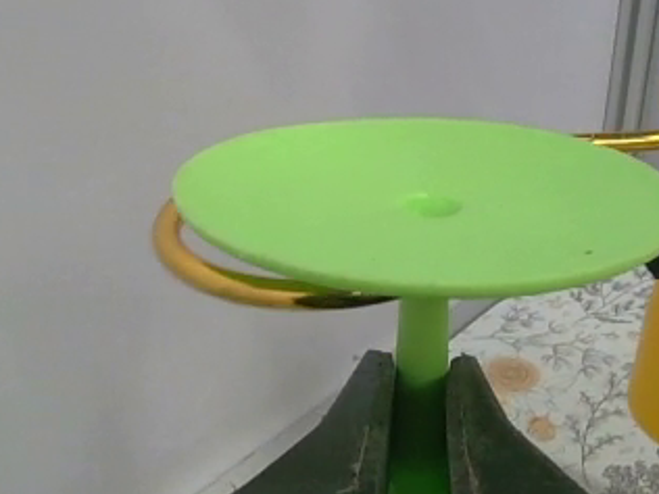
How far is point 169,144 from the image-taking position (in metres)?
0.389

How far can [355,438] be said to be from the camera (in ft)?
0.335

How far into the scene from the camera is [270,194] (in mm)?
122

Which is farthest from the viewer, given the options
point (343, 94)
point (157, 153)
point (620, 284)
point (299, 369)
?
point (620, 284)

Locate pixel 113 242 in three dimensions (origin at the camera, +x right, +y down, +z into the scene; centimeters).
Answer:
(-9.7, -0.2, 38.3)

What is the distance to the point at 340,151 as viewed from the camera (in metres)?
0.140

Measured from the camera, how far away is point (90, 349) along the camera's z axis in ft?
1.289

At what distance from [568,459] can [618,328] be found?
0.149 metres

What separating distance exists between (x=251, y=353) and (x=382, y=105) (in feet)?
0.549

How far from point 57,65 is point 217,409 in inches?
8.53

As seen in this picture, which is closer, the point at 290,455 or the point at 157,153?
the point at 290,455

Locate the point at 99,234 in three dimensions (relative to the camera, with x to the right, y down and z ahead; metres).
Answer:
(-0.101, -0.005, 0.375)

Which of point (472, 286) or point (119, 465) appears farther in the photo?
point (119, 465)

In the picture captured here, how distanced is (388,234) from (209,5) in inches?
11.70

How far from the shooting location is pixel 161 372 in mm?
430

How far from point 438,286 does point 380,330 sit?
0.477 m

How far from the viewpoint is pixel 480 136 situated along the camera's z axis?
5.66 inches

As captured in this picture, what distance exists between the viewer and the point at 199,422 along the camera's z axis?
1.522 ft

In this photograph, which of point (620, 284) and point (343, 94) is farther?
point (620, 284)

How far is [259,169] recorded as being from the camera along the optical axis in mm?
131

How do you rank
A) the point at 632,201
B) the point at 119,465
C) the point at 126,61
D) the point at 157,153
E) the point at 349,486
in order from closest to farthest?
the point at 349,486, the point at 632,201, the point at 126,61, the point at 157,153, the point at 119,465

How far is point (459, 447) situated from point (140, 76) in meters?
0.300

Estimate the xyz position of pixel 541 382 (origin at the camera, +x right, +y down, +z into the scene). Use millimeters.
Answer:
(141, 91, 527)
